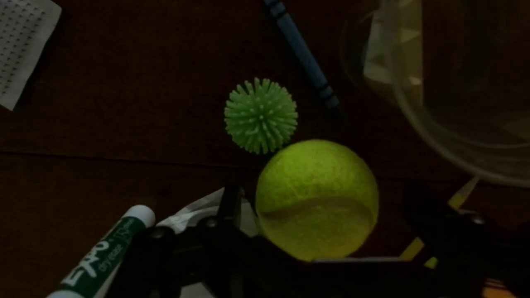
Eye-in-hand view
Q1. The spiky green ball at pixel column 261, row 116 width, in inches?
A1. 1.5 inches

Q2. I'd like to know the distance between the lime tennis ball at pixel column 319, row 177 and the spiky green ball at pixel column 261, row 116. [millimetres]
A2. 45 millimetres

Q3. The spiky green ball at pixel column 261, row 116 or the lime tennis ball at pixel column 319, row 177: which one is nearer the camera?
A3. the lime tennis ball

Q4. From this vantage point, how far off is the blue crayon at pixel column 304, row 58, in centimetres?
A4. 17.0 centimetres

